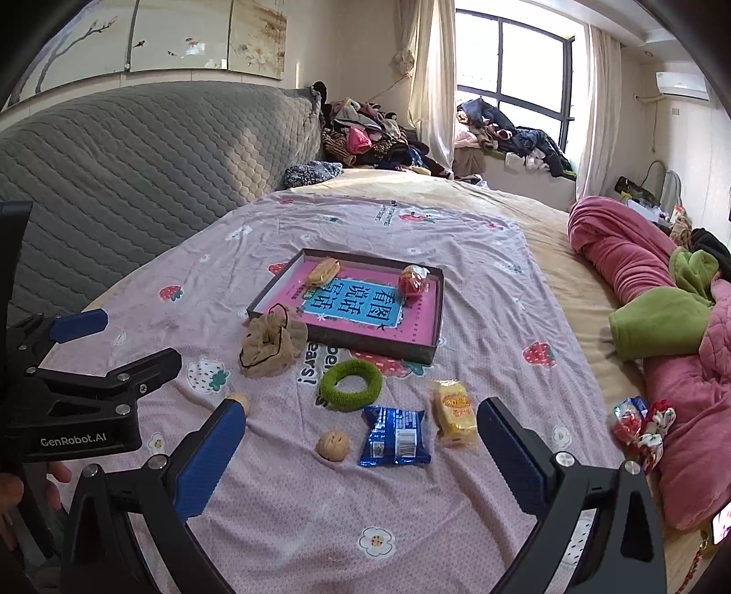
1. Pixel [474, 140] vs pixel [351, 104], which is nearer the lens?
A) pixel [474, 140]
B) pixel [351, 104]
B
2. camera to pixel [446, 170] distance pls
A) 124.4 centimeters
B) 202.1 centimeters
B
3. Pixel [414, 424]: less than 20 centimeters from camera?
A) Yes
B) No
B
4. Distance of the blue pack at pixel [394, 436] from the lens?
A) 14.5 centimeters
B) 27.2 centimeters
B
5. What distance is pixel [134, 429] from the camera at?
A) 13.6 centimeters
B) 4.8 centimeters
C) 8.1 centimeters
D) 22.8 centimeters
C
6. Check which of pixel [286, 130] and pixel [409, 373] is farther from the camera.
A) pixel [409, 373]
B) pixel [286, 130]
B
